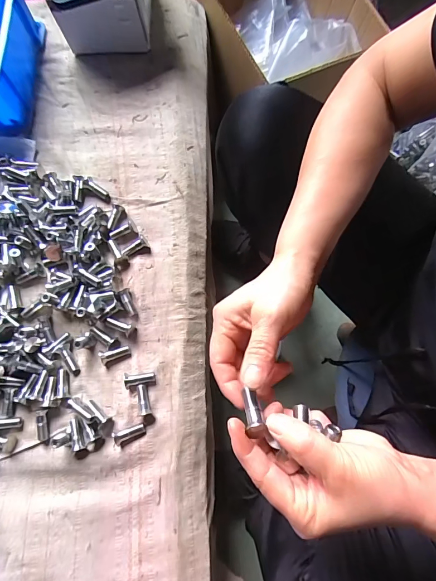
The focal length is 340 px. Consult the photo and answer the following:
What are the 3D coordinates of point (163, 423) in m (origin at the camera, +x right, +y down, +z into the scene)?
(-0.063, 0.155, 0.393)

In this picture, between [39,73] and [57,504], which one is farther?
[39,73]

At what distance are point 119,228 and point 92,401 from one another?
220 mm

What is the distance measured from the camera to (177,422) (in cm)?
38.9

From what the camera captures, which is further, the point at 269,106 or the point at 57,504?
the point at 57,504

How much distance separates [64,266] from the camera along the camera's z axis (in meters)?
0.444

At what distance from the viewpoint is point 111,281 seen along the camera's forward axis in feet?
1.399

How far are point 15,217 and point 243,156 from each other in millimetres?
310

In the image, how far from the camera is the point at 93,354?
0.422 metres

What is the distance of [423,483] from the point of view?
0.688ft

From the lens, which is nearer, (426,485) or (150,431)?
(426,485)

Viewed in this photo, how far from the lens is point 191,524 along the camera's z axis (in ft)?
1.232

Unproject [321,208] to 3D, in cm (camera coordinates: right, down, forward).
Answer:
(8.7, -6.9, 28.1)

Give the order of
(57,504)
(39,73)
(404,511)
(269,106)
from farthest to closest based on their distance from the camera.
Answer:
(39,73)
(57,504)
(269,106)
(404,511)

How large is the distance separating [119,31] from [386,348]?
1.893 ft

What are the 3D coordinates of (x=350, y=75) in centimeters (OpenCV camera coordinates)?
(12.3, -19.8, 31.0)

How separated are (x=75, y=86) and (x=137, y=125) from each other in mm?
124

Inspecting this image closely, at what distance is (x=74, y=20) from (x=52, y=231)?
290 millimetres

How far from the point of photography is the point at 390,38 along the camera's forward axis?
288mm

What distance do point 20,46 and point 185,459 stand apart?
0.617 m

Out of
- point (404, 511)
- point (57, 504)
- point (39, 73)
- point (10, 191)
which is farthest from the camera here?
point (39, 73)

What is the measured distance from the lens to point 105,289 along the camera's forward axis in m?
0.425

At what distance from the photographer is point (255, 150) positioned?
36.3 centimetres
